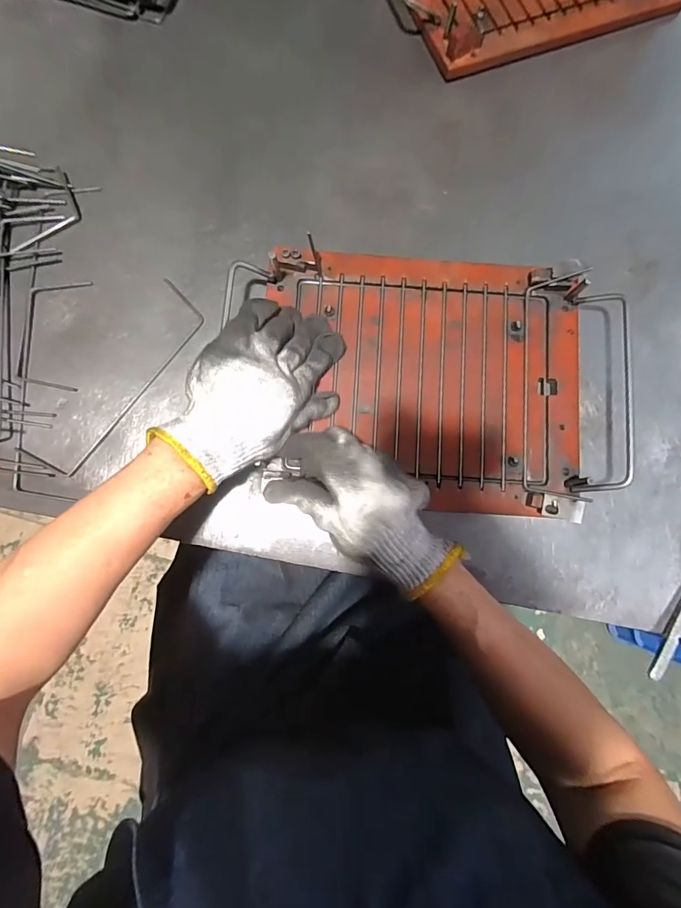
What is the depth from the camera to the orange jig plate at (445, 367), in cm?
40.0
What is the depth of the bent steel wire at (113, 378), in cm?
41.1
